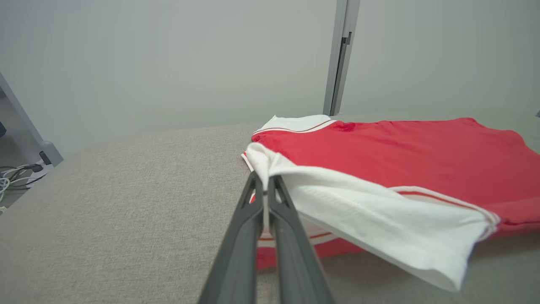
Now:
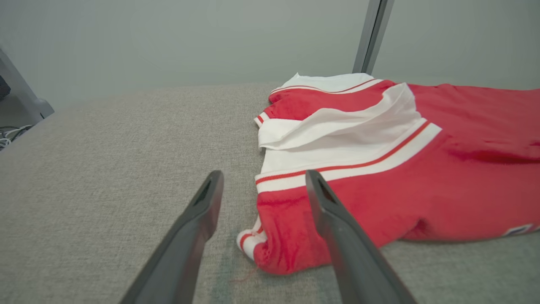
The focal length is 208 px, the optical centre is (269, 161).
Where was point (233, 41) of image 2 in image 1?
[222, 88]
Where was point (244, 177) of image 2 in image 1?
[235, 196]
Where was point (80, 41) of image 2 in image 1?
[88, 91]
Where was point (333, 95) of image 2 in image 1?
[299, 134]
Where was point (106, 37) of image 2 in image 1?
[113, 87]
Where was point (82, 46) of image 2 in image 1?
[90, 95]
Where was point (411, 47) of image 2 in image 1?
[370, 86]
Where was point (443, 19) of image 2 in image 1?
[392, 63]
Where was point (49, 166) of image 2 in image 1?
[85, 197]
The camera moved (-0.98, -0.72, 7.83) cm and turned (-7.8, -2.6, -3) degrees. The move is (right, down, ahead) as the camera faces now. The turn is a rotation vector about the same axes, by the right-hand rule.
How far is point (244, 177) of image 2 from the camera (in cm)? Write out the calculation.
In image 1: (235, 196)
Lens distortion: small
Without the rotation = (235, 196) rotated by (7.8, 2.6, 3) degrees = (244, 166)
Shift in y = 166 − 177 = -11 px
Pixels from centre = 166 − 161 = 5 px
Depth = (focal length × move down − pixels from centre × move ahead) / shift = (208 × (-0.72) − 5 × 7.83) / (-11) = (-149.76 − 39.15) / (-11) = -188.91 / (-11) = 17.2 cm
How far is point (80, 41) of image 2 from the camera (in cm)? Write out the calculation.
In image 1: (88, 91)
Lens distortion: too large to triangulate
Depth ≈ 50.1 cm
